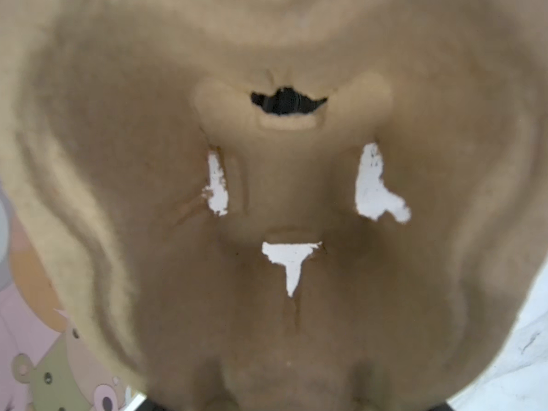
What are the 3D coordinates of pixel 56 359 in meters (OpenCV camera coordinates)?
(-0.111, 0.075, 0.161)

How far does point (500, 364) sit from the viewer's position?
236 millimetres

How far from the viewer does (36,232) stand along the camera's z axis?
0.182ft

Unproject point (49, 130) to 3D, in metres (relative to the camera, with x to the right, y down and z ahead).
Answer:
(-0.036, -0.011, 0.053)

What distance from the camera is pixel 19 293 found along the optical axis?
15.4cm

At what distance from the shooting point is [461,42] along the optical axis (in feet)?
0.16

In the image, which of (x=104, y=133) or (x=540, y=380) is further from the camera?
(x=540, y=380)

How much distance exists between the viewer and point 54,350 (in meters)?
0.16

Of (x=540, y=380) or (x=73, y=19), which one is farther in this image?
(x=540, y=380)

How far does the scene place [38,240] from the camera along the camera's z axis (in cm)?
5.6

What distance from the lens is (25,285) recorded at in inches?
6.23

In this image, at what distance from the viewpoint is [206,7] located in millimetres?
49

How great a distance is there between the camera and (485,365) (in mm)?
59

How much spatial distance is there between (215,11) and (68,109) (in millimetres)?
29

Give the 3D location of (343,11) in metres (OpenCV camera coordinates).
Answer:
(0.011, -0.028, 0.048)

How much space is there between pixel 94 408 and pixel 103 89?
0.604 feet

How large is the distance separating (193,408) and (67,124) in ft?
0.20

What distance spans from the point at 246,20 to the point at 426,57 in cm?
3.2

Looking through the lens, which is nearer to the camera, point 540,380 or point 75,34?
point 75,34

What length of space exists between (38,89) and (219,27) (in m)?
0.03
